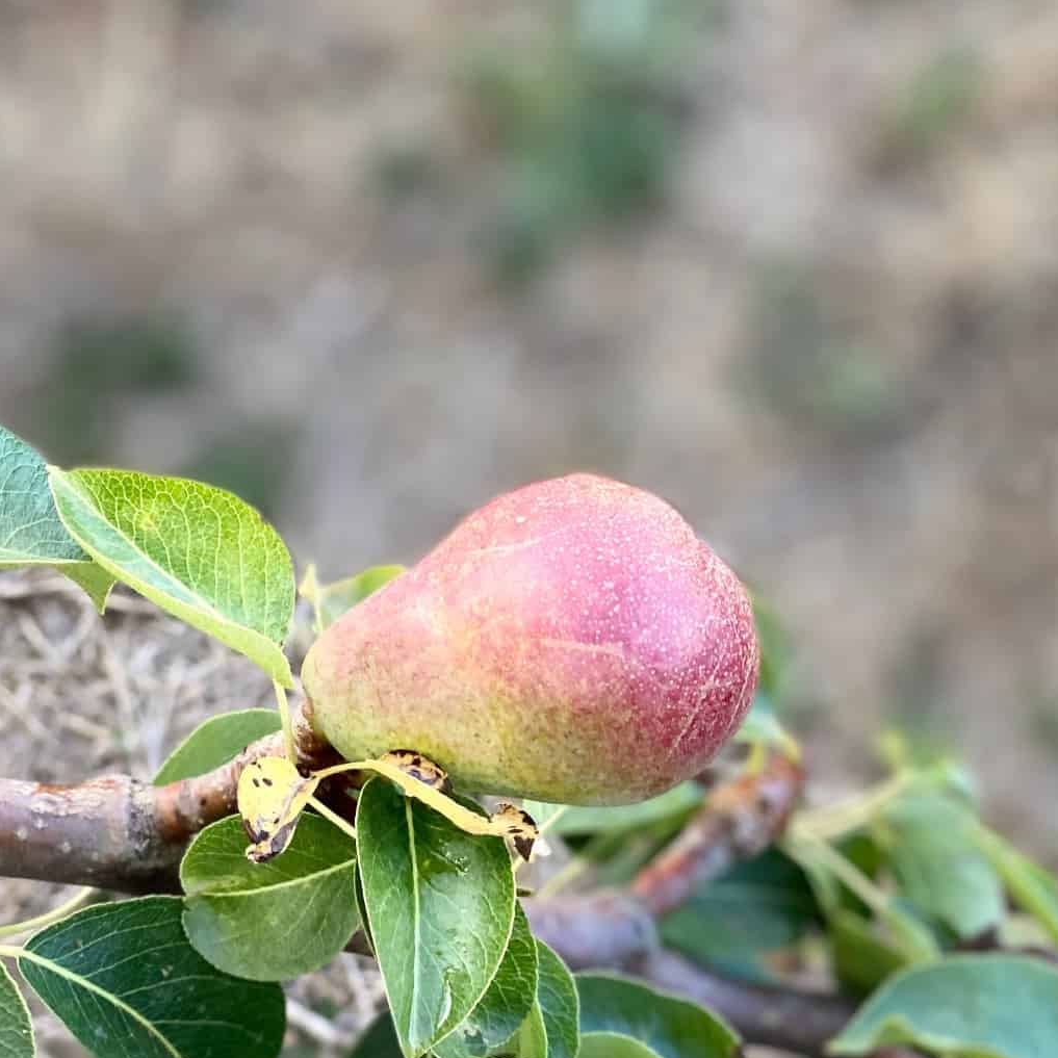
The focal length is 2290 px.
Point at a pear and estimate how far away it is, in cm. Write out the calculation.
Location: (548, 652)
Edges: (305, 681), (749, 622)
Size in the image = √((749 − 305)² + (681 − 622)²) = 448 px
Actual size ≈ 7.0 cm
Distance from the camera = focal length × actual size ÷ size in the image = 2290 × 7.0 ÷ 448 = 35.8 cm
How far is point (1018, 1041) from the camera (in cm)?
49.8
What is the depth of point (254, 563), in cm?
37.2
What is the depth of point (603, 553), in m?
0.355
